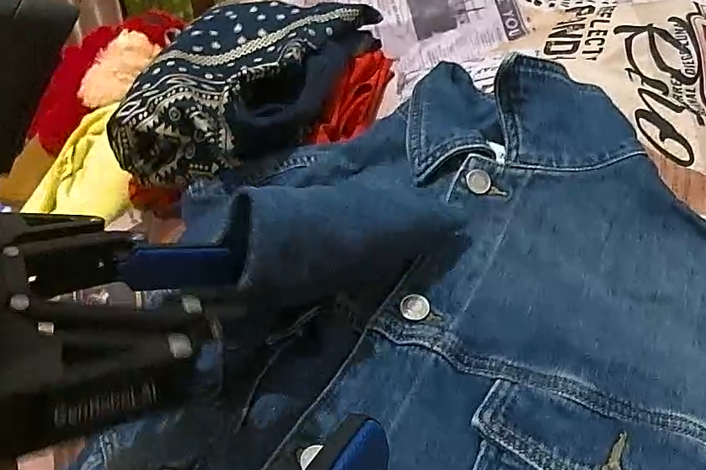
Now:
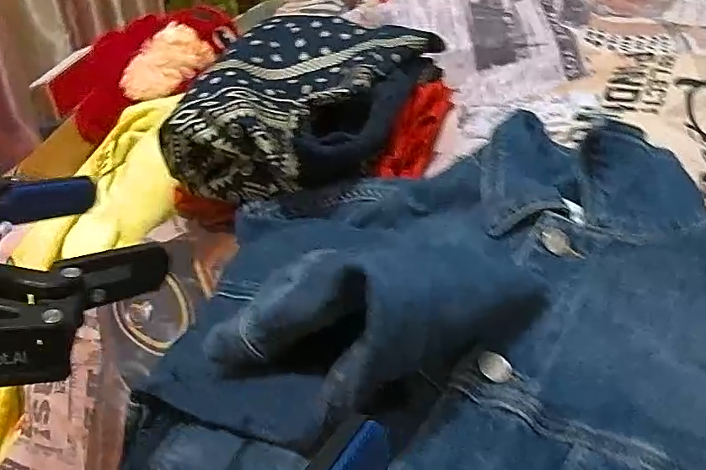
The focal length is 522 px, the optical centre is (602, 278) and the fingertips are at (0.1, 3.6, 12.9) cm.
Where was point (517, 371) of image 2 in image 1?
[437, 309]
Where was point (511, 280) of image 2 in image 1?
[430, 220]
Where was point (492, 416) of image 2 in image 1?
[409, 355]
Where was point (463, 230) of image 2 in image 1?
[389, 181]
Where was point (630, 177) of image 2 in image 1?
[553, 112]
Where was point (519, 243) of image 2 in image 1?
[442, 188]
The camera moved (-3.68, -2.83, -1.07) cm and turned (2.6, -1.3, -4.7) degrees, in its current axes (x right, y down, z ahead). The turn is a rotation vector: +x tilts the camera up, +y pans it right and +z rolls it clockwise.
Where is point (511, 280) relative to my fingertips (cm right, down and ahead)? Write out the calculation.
Match in image 1: (430, 220)
Lens distortion: too large to triangulate
Estimated depth ≈ 29.6 cm
Right of the camera = (x - centre x) · depth / focal length = (511 - 602) · 29.6 / 522 = -5.2 cm
Down from the camera = (y - centre y) · depth / focal length = (280 - 278) · 29.6 / 522 = 0.1 cm
From the fingertips = (right, down, depth) - fingertips = (-5.2, 0.1, 29.6) - (0.1, 3.6, 12.9) = (-5.3, -3.5, 16.7) cm
Would closing now pinch that exact spot? no
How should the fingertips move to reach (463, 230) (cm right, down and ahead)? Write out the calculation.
Match in image 1: (389, 181)
Lens distortion: too large to triangulate
Estimated depth ≈ 34.9 cm
Right of the camera ≈ -9.5 cm
Down from the camera ≈ -3.3 cm
From the fingertips = (right, down, depth) - fingertips = (-9.5, -3.3, 34.9) - (0.1, 3.6, 12.9) = (-9.6, -6.9, 22.0) cm
Would closing now pinch that exact spot? no
